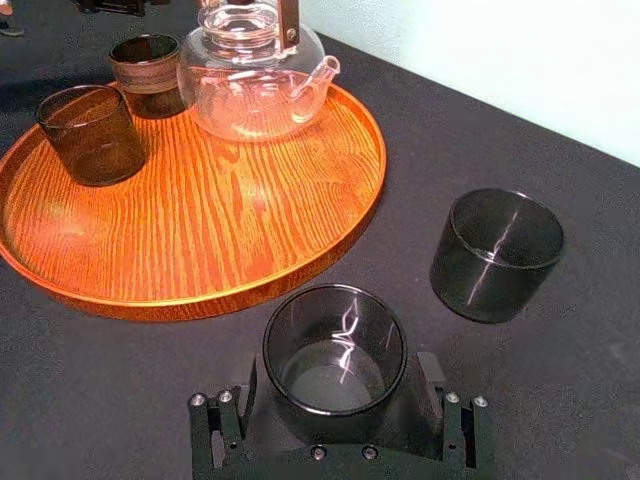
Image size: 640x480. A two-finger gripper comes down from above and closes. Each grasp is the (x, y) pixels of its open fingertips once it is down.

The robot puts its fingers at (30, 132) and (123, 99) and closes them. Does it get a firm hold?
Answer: No

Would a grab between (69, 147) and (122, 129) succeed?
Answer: No

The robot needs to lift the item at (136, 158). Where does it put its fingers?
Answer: [[40, 154], [146, 121]]

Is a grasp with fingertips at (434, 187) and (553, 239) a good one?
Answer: No

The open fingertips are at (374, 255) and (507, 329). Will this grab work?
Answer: No

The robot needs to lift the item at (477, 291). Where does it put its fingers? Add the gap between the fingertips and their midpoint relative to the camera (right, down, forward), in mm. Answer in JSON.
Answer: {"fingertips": [[427, 229], [562, 287]], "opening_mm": 86, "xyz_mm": [106, 7, 246]}

